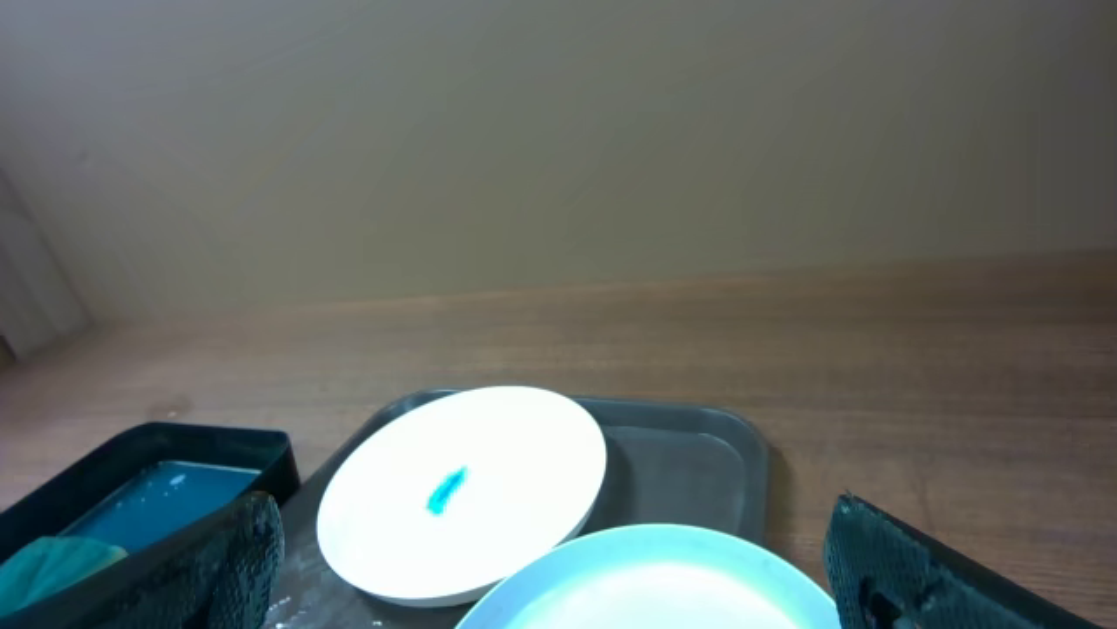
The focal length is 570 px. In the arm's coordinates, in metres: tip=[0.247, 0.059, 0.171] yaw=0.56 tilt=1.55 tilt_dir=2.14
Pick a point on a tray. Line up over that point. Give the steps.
Tray: at (700, 458)
Where the gripper would land: below the image
Gap right in the image ≈ 0.059 m
Gap up in the image ≈ 0.215 m
Image right, in the arm's axes = (cos(yaw), sin(yaw)) = (cos(0.56), sin(0.56)) = (0.847, 0.531)
Image up, in the arm's axes = (-sin(yaw), cos(yaw)) = (-0.531, 0.847)
Move = gap right × image right + gap up × image up = 0.059 × (0.847, 0.531) + 0.215 × (-0.531, 0.847) = (-0.064, 0.213) m
Target = tip + move = (0.247, 0.059) + (-0.064, 0.213) = (0.183, 0.272) m
Length of the move = √((-0.064)² + 0.213²) = 0.222 m
Lined up before the move (within 0.02 m)? 0.222 ≥ 0.02, so no
